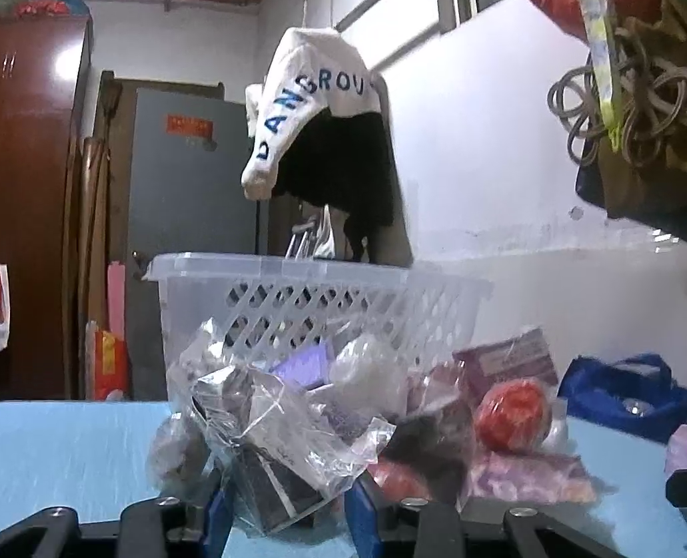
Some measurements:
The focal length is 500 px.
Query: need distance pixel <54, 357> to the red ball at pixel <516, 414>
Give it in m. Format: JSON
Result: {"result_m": 2.36}
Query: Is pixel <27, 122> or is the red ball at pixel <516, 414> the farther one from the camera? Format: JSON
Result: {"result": "pixel <27, 122>"}
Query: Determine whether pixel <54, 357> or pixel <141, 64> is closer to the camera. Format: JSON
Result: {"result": "pixel <54, 357>"}
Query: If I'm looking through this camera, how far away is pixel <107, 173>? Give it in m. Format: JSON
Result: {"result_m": 2.63}
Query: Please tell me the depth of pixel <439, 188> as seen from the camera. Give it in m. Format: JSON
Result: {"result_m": 1.37}
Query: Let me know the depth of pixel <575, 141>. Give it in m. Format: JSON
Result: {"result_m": 0.71}
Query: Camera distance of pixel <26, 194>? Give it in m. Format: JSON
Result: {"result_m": 2.03}
